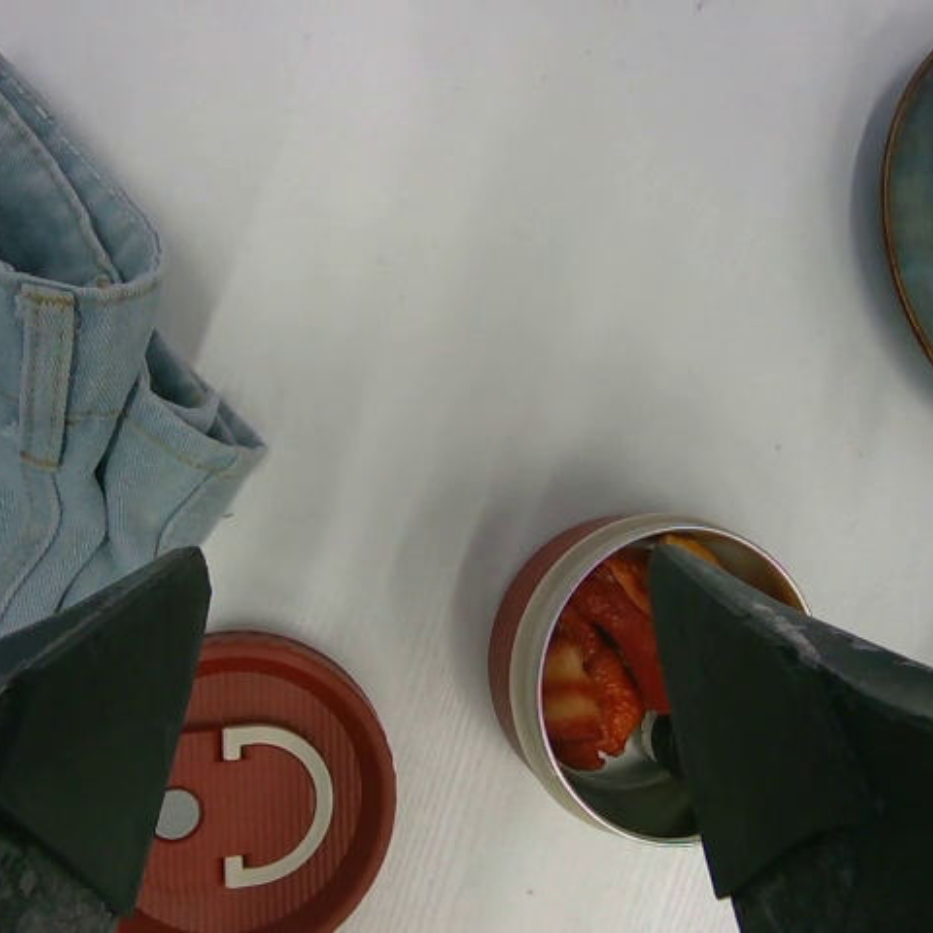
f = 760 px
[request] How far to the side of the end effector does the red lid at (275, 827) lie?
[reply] Left: 5.3 cm.
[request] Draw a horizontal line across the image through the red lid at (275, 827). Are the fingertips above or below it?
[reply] Above.
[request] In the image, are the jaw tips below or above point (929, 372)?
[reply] Below.
